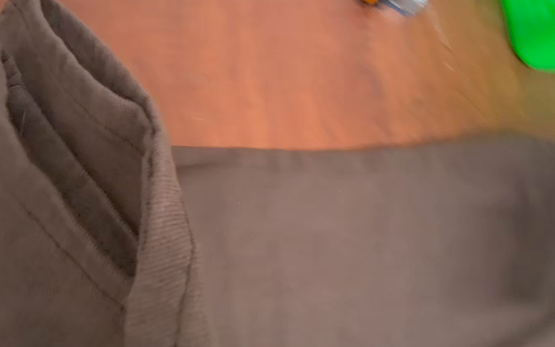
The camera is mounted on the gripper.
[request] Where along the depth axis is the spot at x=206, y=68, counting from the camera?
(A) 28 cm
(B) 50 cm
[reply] A
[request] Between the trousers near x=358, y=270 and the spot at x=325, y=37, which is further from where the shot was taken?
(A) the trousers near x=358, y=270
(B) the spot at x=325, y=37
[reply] B
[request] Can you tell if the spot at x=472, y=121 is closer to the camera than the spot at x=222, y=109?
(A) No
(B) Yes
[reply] A
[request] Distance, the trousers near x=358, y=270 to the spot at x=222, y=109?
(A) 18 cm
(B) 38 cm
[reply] A
